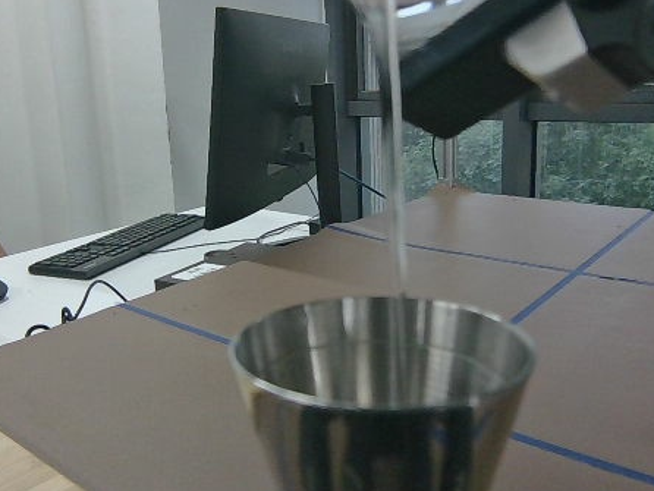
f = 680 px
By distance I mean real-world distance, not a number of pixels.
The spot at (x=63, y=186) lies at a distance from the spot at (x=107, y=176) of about 0.23 meters.
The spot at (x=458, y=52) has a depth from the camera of 0.18 meters.
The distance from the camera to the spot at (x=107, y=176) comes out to 2.61 meters.
